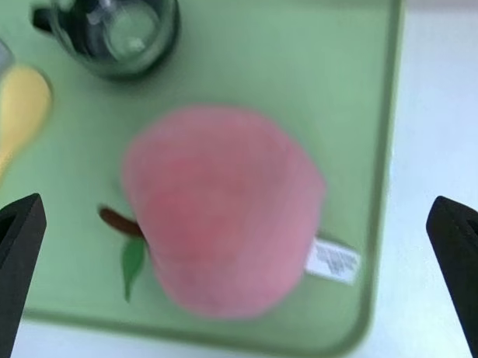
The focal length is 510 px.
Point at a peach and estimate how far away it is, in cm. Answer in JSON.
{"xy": [225, 209], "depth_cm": 26.0}
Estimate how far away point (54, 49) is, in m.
0.36
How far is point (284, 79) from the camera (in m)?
0.33
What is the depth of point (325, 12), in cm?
32.2
